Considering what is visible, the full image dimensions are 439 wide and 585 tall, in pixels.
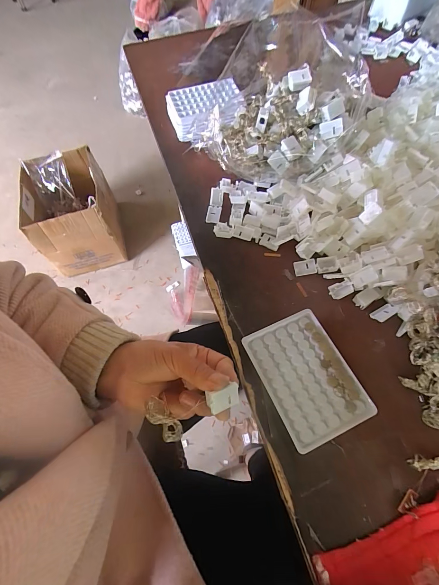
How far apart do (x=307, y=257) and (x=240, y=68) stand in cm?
26.9

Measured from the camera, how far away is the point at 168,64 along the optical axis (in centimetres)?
63.8

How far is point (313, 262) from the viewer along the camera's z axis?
1.245 feet

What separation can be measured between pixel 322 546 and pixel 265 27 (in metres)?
0.95

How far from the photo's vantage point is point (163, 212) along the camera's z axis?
4.721 ft

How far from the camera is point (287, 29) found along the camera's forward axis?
666mm

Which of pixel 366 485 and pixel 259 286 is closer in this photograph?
pixel 366 485

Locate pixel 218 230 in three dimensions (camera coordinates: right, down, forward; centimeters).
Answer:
(-0.1, -8.8, 40.6)

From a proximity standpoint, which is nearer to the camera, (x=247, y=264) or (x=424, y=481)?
(x=424, y=481)

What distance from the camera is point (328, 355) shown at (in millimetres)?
324

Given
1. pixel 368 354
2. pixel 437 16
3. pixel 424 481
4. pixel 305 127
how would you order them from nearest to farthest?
pixel 424 481 < pixel 368 354 < pixel 305 127 < pixel 437 16

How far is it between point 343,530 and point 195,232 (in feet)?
1.23

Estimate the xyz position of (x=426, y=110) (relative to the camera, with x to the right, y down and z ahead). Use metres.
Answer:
(0.303, -0.266, 0.418)

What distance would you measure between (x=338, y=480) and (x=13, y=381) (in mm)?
296

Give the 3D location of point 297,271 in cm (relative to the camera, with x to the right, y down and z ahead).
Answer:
(10.3, -2.7, 38.2)

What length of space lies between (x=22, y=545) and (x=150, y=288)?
1071 millimetres

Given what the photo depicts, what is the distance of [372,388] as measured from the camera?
0.31 m

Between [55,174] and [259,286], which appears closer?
[259,286]

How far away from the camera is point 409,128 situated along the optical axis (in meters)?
0.42

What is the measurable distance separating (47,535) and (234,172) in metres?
0.44

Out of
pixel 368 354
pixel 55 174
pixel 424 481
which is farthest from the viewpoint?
pixel 55 174

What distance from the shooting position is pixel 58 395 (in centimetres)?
23.4

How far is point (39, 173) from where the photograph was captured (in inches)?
44.15
